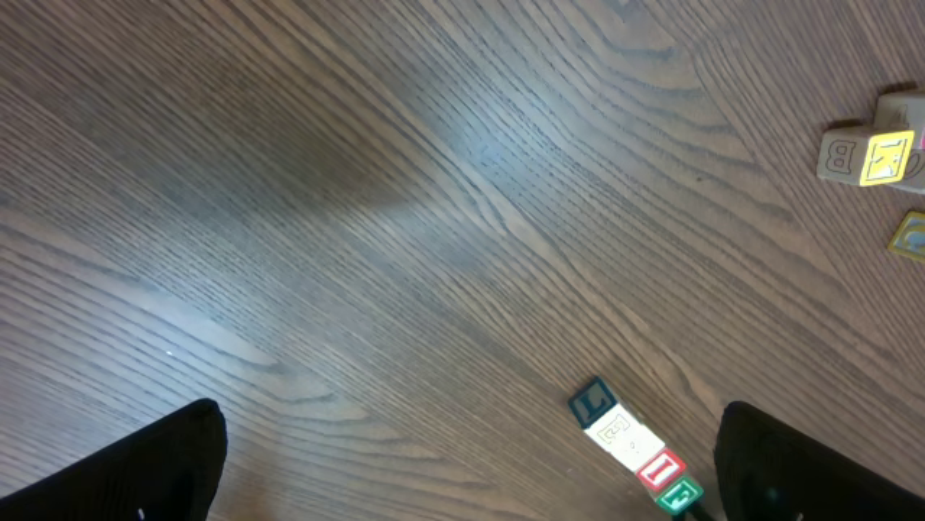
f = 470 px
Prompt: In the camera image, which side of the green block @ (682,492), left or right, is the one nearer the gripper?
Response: Left.

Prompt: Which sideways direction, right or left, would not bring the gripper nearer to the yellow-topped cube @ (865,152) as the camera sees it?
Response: Left.

